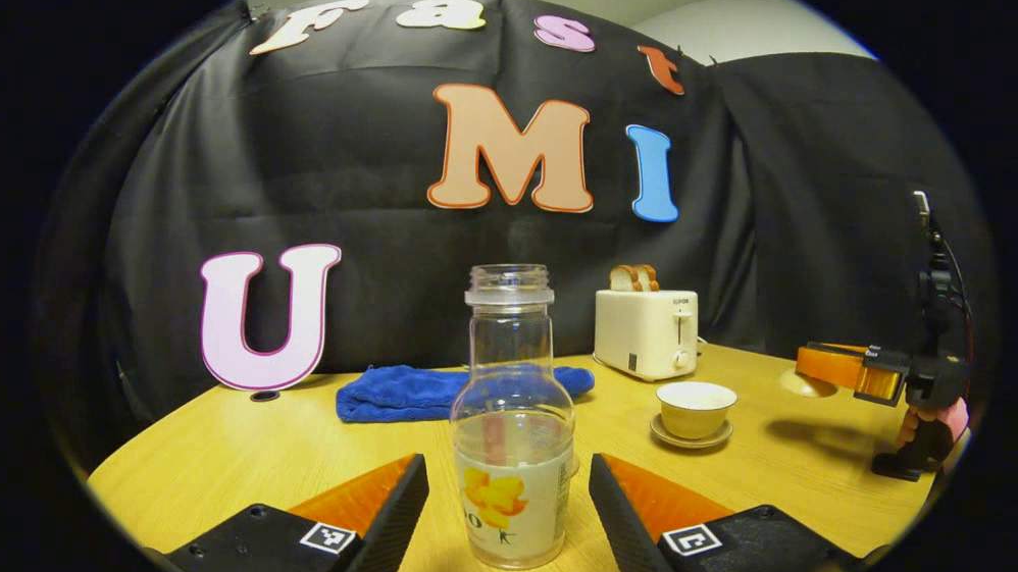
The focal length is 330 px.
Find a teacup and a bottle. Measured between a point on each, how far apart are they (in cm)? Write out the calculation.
Teacup: pixel (697, 425), depth: about 26.5 cm
Bottle: pixel (510, 410), depth: about 13.1 cm
Offset across the image: about 19.1 cm
Depth offset = 26.5 - 13.1 = 13.4 cm
Total distance = sqrt(offset across the image^2 + depth offset^2) = sqrt(19.1^2 + 13.4^2) = 23.3 cm
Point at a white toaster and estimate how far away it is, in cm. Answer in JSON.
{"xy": [647, 320], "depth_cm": 51.9}
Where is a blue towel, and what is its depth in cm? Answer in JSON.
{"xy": [397, 392], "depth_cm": 41.2}
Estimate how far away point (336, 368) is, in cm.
58.8
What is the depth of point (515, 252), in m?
0.674
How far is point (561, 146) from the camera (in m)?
0.671
